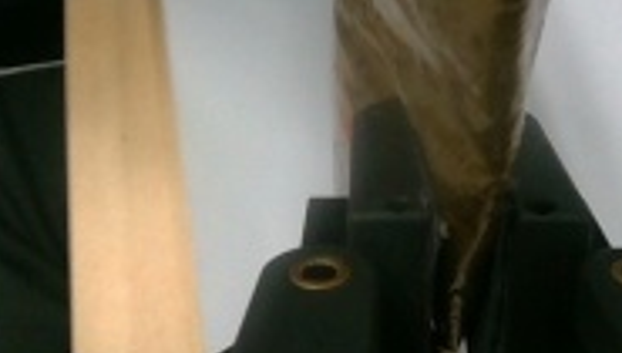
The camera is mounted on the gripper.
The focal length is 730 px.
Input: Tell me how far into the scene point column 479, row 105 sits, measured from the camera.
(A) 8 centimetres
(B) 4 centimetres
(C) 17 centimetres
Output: (A) 8 centimetres
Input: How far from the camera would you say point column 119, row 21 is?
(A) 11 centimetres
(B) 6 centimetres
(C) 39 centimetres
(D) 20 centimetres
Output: (C) 39 centimetres
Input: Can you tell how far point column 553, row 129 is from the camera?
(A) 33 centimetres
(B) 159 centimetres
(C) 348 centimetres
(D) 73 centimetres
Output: (A) 33 centimetres
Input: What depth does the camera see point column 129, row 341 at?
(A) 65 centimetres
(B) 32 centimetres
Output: (B) 32 centimetres
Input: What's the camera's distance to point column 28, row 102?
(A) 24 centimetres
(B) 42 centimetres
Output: (B) 42 centimetres
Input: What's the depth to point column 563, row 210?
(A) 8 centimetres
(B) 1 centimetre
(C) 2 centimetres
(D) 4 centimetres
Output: (A) 8 centimetres
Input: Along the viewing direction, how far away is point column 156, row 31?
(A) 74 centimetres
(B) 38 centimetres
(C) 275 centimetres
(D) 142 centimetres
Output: (B) 38 centimetres
